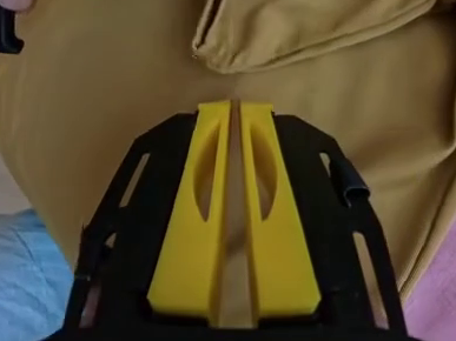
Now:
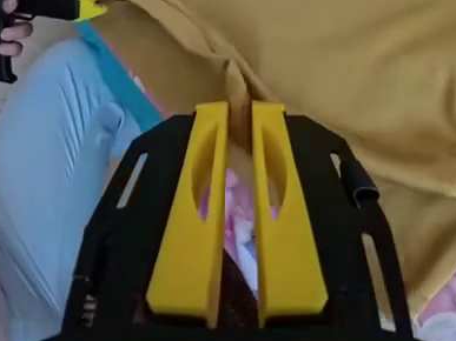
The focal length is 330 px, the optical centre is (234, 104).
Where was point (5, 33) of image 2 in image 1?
moved
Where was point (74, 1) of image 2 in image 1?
moved
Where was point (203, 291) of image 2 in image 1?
on the gripper
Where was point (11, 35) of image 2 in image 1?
moved
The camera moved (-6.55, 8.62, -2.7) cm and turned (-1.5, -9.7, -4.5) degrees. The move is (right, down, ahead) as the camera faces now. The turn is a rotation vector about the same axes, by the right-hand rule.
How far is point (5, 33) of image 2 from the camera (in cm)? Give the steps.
Match in image 1: it moved, so can't triangulate
Depth by eye: about 31.0 cm
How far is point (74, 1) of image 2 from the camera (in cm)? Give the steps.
Match in image 1: it moved, so can't triangulate
Depth by eye: about 30.9 cm
